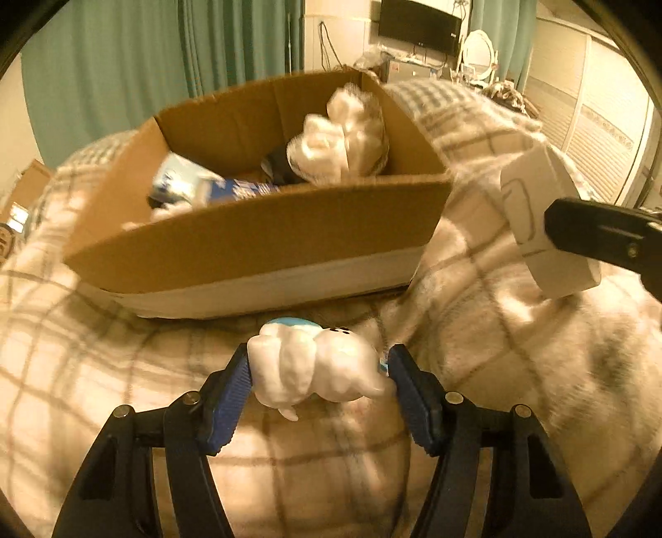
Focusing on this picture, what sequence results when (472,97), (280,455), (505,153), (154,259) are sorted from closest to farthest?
(154,259) < (280,455) < (505,153) < (472,97)

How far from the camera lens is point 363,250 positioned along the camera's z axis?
4.78 inches

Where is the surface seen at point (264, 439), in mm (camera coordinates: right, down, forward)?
(-35, 96, 132)

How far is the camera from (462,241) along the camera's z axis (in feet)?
0.563

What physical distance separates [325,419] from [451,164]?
0.763 feet

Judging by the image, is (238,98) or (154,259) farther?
(238,98)

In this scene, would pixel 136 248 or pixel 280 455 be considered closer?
pixel 136 248

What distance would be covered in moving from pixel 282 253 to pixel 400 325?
10.1 cm

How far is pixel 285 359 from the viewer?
0.116m

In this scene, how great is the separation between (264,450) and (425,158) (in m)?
0.186

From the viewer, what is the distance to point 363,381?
0.111m

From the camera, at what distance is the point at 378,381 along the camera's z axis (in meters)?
0.111

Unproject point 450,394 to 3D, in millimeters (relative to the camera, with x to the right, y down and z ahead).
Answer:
(47, 40, 78)

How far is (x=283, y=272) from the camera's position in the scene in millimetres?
126

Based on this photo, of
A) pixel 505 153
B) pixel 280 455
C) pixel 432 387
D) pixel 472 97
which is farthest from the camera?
pixel 472 97

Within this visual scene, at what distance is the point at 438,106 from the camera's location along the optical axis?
0.213m

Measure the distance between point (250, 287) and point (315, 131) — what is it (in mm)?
109

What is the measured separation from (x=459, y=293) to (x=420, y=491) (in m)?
0.123

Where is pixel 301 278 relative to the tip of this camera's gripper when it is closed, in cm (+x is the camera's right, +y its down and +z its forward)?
(-1.0, -3.7, 0.3)

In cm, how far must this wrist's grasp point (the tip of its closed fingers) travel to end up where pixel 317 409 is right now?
5.2

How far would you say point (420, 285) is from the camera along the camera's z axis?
0.171 metres

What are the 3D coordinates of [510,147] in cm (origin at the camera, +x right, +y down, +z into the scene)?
(18.6, -13.4, 17.1)

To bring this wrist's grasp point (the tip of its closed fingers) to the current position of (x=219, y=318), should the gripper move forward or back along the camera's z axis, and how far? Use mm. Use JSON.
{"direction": "forward", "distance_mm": 42}

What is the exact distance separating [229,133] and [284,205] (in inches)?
7.86

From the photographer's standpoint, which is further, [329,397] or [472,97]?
[472,97]

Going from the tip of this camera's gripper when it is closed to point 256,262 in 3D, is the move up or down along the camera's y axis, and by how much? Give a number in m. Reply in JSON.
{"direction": "up", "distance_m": 0.044}

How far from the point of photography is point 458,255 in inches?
6.64
